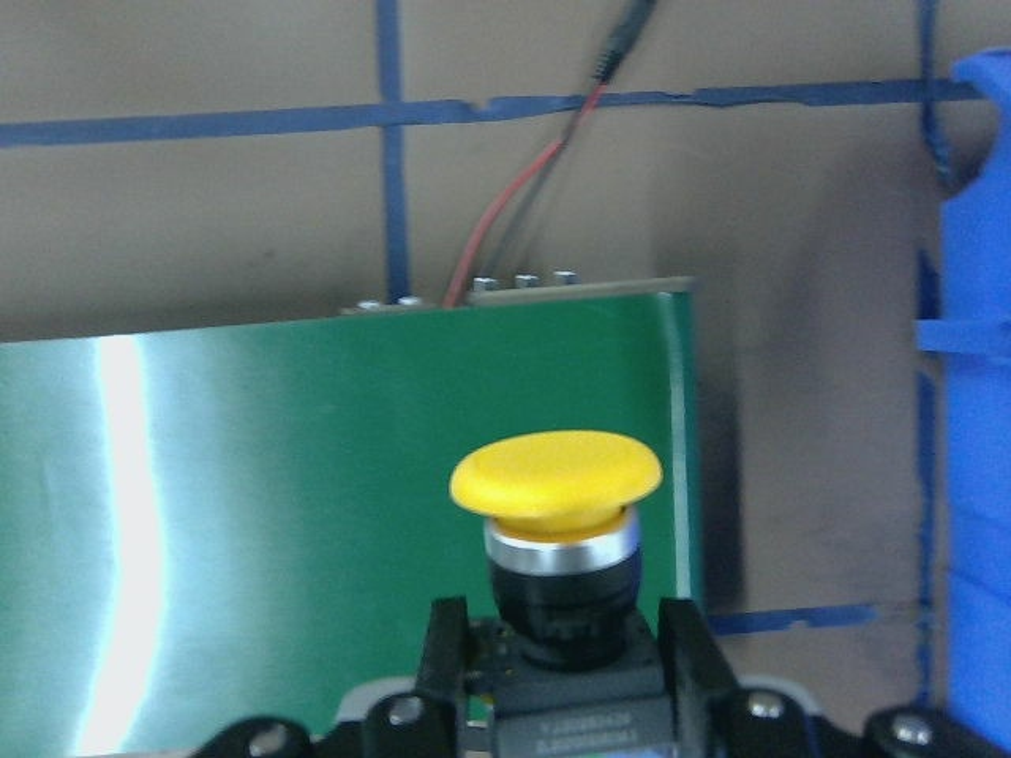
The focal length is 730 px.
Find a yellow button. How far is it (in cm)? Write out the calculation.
Position in the image: (548, 485)
Edges: (451, 485), (657, 485)
Size in the image = 657 - 451 = 206 px
Actual size ≈ 4.3 cm
Distance from the camera = focal length × actual size / size in the image = 730 × 4.3 / 206 = 15.2 cm
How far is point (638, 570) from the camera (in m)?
0.15
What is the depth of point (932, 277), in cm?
33.4
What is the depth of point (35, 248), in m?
0.32
